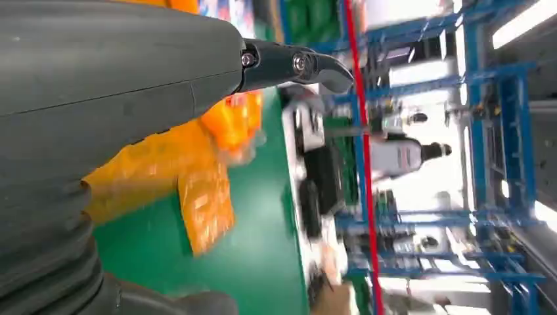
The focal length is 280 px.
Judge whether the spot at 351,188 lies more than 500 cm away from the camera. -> no
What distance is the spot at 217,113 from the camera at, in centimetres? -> 40.6 cm, roughly.
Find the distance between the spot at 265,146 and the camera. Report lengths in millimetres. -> Close to 668 mm.
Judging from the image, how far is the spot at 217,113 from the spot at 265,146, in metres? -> Close to 0.270 m.
